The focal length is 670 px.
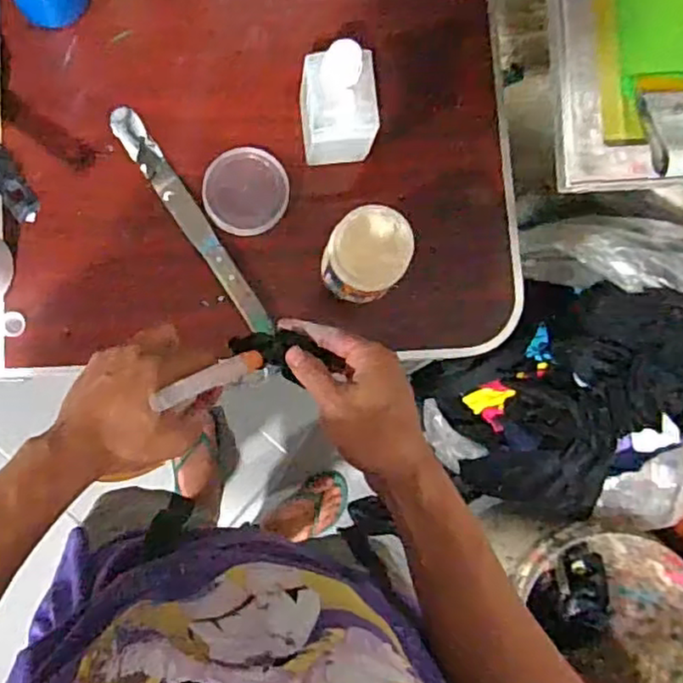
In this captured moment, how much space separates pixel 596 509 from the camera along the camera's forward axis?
1188mm

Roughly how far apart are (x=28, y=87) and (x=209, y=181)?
23.4 cm

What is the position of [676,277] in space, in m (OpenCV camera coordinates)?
(0.535, -0.103, 1.186)

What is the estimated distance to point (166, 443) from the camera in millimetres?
467

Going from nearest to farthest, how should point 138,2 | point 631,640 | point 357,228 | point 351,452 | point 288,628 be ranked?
point 288,628 < point 351,452 < point 357,228 < point 138,2 < point 631,640

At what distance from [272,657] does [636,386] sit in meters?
0.978

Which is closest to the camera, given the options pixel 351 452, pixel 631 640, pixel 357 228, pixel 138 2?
pixel 351 452

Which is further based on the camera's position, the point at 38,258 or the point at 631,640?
the point at 631,640

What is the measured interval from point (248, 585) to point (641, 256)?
1011mm

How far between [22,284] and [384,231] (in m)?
0.405

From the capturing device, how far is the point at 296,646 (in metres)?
0.331

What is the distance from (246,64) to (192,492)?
864 millimetres

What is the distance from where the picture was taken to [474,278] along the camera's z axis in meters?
0.802

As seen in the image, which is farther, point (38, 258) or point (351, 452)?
point (38, 258)

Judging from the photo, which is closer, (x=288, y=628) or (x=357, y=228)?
(x=288, y=628)

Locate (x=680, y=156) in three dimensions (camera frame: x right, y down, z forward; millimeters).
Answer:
(326, -180, 718)

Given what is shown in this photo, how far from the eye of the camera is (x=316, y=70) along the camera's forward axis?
27.56 inches

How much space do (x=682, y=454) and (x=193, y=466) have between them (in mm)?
878

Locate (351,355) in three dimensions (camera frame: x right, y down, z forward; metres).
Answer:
(0.005, 0.011, 0.499)

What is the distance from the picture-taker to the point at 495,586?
42.4 centimetres

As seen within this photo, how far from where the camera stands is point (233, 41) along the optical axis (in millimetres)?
812

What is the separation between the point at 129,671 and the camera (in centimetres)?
29.2

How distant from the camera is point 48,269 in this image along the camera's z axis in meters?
0.724
